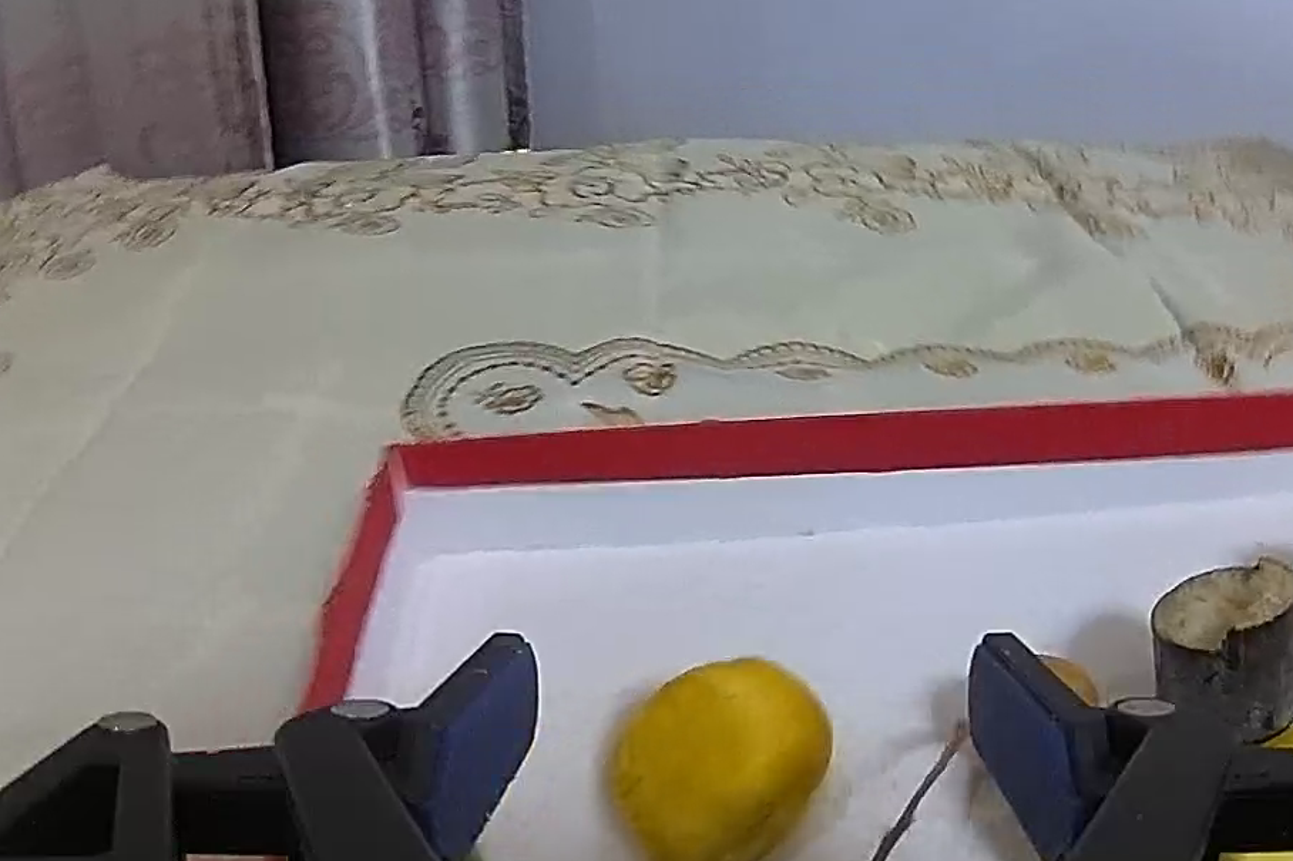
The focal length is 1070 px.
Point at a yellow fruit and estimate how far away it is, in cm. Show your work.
Pixel: (722, 769)
Edge pixels: (631, 840), (814, 692)
Apparent size = √((814 - 631)² + (840 - 692)²) = 235 px
Actual size ≈ 4.6 cm
Distance from the camera = focal length · actual size / apparent size = 1070 · 4.6 / 235 = 20.9 cm
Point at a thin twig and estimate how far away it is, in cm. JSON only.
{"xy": [909, 811], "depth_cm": 21.1}
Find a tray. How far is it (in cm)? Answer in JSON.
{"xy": [907, 434], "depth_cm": 28.4}
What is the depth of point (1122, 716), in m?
0.103
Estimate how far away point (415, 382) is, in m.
0.361
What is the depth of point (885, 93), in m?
1.152
